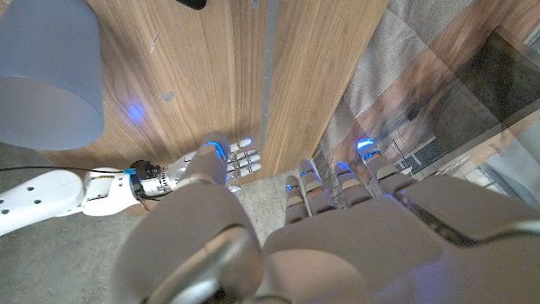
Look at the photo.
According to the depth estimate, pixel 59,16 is 8.7 inches from the camera.
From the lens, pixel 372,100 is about 20.9 inches away.
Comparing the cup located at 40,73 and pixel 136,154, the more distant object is pixel 136,154.
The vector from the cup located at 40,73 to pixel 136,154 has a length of 14.4 inches.
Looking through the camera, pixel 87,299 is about 24.2 inches away.
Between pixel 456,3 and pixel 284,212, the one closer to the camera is pixel 456,3.
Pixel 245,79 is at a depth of 17.6 inches.
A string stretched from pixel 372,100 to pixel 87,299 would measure 39.1 inches.
